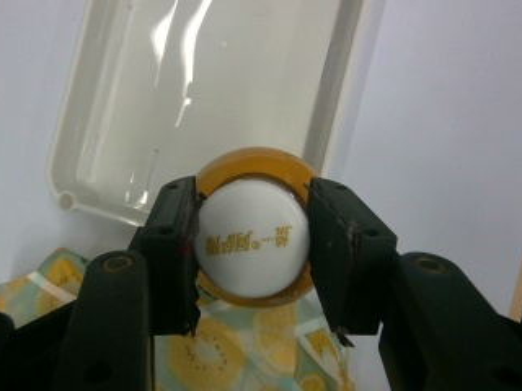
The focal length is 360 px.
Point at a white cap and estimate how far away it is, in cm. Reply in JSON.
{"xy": [252, 238], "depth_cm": 9.6}
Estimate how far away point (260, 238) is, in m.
0.10
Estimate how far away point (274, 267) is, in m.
0.10
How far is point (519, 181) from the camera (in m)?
0.26
